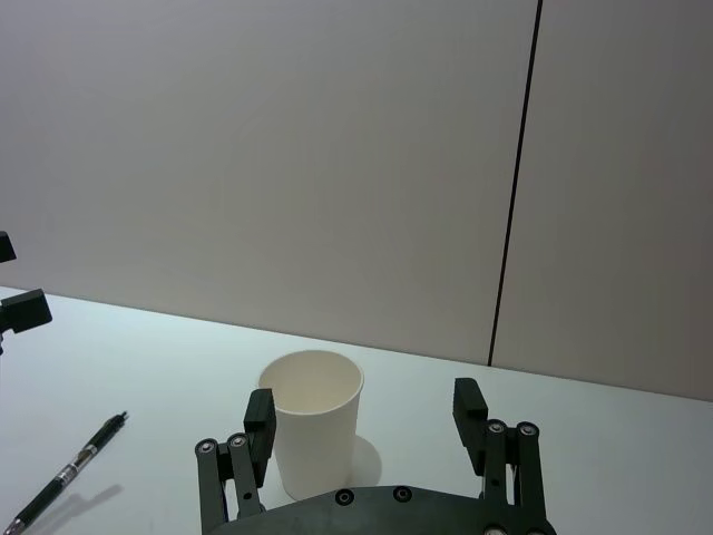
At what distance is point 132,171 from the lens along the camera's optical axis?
2.134ft

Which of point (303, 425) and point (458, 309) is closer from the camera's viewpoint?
point (303, 425)

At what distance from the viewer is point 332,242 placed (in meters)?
0.623

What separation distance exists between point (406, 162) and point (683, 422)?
1.632ft

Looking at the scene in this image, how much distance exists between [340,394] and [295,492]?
101 millimetres

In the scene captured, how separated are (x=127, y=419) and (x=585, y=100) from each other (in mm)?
648

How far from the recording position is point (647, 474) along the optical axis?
504 mm

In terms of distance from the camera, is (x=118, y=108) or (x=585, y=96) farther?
(x=118, y=108)

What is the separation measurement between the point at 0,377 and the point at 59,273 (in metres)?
0.236

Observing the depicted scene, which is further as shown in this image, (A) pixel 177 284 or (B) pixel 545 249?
(A) pixel 177 284

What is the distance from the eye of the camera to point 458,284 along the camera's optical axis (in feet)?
1.973

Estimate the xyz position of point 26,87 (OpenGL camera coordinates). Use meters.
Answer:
(-0.480, 0.260, -0.626)

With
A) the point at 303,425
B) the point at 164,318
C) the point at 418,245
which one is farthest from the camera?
the point at 164,318

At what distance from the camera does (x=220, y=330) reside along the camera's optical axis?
68.7 centimetres

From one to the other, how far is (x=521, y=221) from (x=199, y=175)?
44.9cm

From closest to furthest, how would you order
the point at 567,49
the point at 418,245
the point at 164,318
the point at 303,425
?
the point at 303,425 → the point at 567,49 → the point at 418,245 → the point at 164,318

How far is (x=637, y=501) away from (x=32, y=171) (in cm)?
93.1

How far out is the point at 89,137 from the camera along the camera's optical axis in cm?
64.2

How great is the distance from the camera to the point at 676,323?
0.549 metres

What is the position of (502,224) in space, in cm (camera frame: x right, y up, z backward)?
(18.4, 5.5, -55.8)

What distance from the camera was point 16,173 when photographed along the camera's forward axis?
684mm

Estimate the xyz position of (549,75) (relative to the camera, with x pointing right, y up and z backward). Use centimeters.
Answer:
(21.4, 21.5, -48.6)

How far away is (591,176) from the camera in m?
0.512
